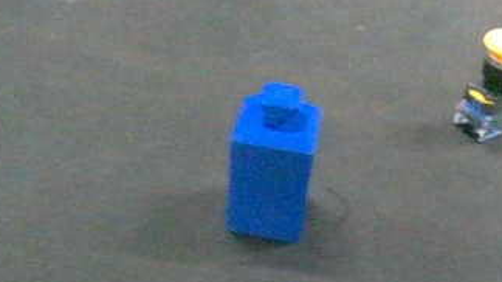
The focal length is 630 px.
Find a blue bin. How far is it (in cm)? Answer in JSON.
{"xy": [276, 132], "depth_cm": 34.4}
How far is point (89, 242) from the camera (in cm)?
36.9
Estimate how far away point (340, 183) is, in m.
0.431
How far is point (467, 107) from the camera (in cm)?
48.3
